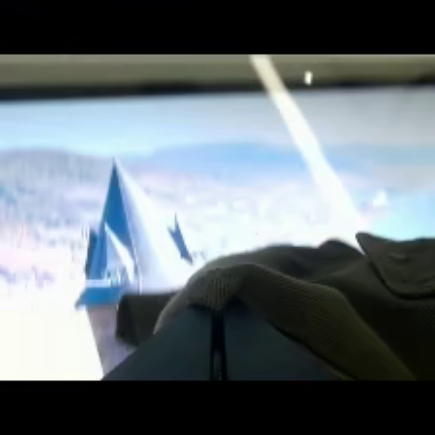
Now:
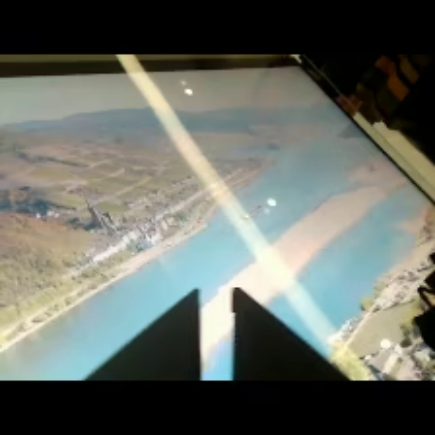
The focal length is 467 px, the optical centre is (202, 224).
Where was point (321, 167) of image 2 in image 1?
out of view
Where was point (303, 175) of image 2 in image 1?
out of view
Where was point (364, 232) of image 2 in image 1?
out of view
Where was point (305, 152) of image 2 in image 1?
out of view
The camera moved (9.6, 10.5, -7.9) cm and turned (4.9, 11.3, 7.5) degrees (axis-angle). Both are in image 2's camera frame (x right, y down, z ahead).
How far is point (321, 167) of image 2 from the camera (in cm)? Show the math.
Match in image 1: out of view, so can't triangulate
Estimated depth ≈ 109.7 cm
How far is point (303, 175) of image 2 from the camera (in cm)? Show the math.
Match in image 1: out of view, so can't triangulate
Estimated depth ≈ 105.8 cm
